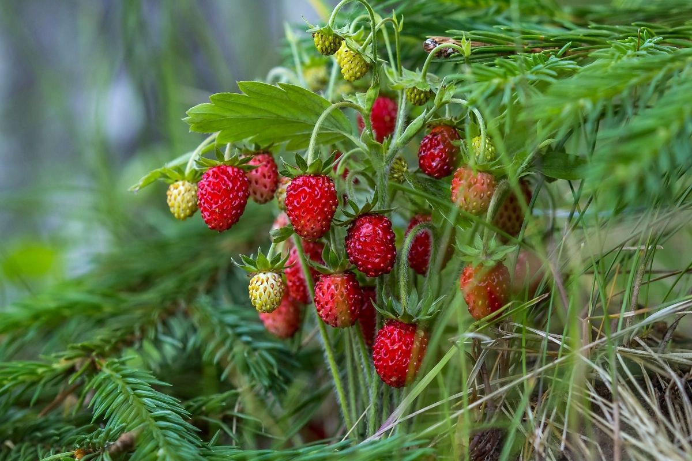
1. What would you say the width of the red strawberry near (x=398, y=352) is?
1.1 centimetres.
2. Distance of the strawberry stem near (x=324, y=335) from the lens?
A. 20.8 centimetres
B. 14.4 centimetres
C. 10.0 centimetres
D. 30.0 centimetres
A. 20.8 centimetres
